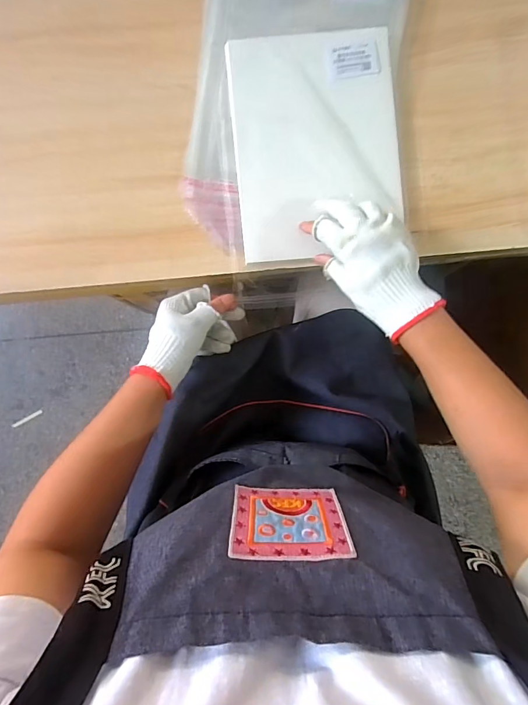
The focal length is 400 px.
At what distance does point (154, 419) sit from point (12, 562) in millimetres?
165

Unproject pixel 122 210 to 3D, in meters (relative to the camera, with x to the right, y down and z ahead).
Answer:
(-0.168, -0.168, 0.473)

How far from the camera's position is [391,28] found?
45.8cm

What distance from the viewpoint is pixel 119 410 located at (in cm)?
39.1

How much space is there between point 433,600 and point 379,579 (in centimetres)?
3.0

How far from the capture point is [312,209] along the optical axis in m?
0.465

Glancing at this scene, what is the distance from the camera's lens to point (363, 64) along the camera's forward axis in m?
0.456

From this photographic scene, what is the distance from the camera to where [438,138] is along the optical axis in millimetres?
473

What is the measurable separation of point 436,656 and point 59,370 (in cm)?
130.7

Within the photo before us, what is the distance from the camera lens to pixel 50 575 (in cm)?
33.9

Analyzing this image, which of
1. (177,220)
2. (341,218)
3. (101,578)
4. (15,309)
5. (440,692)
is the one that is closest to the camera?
(440,692)

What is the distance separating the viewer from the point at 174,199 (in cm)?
47.0

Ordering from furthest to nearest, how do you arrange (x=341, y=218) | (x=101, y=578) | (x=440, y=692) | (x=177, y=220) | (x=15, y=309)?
1. (x=15, y=309)
2. (x=177, y=220)
3. (x=341, y=218)
4. (x=101, y=578)
5. (x=440, y=692)

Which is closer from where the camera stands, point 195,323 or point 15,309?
point 195,323

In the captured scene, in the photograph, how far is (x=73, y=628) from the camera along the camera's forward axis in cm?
20.2

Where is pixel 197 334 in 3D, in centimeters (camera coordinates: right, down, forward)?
(-7.3, -1.9, 43.7)

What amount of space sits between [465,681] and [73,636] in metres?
0.188

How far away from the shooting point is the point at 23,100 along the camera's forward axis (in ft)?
1.537

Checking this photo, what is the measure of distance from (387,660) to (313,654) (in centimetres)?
3.6

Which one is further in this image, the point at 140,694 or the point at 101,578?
the point at 101,578

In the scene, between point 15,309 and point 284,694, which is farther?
point 15,309

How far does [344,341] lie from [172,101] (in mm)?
358

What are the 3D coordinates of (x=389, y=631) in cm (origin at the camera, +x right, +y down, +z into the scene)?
(6.5, 14.4, 20.6)
